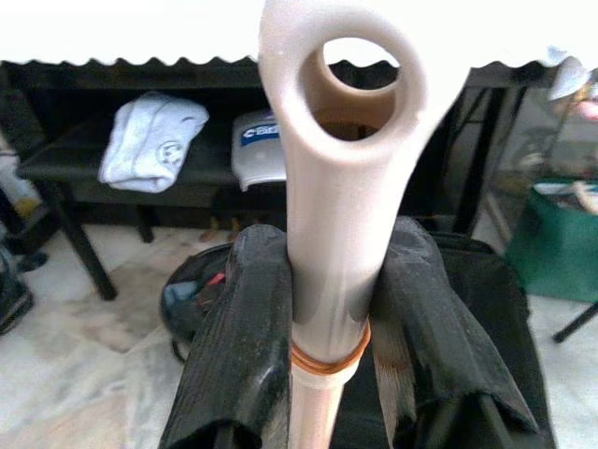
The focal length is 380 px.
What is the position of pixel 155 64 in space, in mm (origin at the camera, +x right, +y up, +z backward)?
(-270, 286, -697)

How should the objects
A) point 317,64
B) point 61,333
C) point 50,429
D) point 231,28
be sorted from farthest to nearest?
1. point 61,333
2. point 50,429
3. point 231,28
4. point 317,64

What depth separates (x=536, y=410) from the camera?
1.883 feet

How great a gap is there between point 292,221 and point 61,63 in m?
0.844

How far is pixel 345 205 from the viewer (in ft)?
0.212

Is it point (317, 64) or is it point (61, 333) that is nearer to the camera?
point (317, 64)

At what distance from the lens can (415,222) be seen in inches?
3.83

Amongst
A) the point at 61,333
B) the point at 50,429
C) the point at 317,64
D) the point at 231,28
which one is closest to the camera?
the point at 317,64

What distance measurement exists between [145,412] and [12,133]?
0.761 m

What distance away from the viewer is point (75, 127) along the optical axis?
34.35 inches

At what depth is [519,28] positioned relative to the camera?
0.590 m

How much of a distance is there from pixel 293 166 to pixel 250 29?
2.161ft

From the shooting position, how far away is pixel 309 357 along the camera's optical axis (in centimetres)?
10.1

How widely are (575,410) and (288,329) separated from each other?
1.037 metres

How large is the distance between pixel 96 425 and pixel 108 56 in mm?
776

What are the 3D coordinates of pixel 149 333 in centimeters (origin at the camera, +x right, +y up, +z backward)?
(-40.8, -30.4, -100.9)

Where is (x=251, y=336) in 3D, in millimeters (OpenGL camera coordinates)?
(-8, -19, -60)

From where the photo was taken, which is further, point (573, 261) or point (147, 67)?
point (573, 261)

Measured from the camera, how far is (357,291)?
82mm

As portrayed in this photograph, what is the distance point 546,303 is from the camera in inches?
40.59

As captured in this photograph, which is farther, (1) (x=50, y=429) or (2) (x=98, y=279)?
(2) (x=98, y=279)

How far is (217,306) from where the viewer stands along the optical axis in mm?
69

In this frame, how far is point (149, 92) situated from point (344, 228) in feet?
2.820
